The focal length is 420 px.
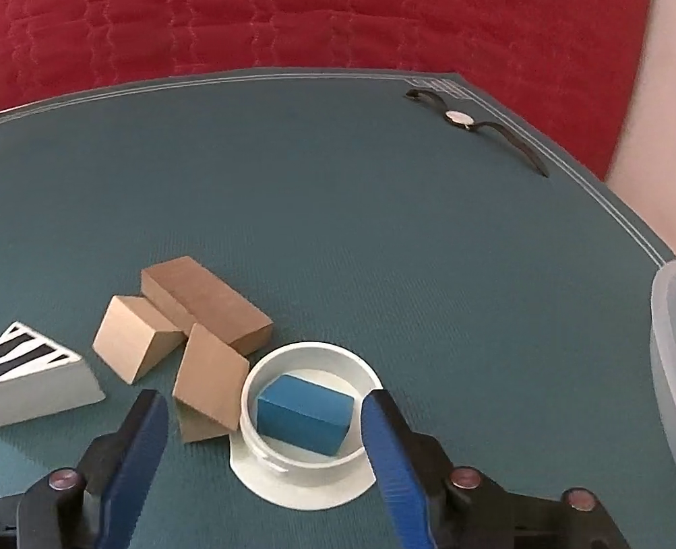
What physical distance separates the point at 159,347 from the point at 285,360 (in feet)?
0.176

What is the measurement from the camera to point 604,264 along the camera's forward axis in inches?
10.37

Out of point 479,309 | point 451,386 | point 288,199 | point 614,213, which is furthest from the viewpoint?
point 614,213

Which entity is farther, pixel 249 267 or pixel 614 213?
pixel 614 213

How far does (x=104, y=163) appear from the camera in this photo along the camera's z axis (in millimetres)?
276

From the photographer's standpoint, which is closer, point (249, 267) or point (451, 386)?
point (451, 386)

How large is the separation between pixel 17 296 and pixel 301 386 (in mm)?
163

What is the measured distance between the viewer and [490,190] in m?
0.307

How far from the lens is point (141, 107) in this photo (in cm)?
35.7

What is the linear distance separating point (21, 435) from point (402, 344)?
171 mm

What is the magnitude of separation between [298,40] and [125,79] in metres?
0.218

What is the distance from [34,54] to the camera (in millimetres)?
346

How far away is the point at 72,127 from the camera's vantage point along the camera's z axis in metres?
0.320

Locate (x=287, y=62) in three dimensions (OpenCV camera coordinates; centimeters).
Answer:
(-5.5, -26.8, 47.7)

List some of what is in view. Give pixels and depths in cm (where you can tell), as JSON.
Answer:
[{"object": "blue block", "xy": [303, 413], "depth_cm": 12.9}, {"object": "bench", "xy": [333, 193], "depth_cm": 27.2}, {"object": "white ring", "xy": [308, 362]}]

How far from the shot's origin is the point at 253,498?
12.8 centimetres

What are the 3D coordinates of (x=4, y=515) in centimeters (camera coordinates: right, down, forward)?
(-6.4, 4.9, 5.2)

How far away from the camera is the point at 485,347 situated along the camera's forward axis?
0.193 meters
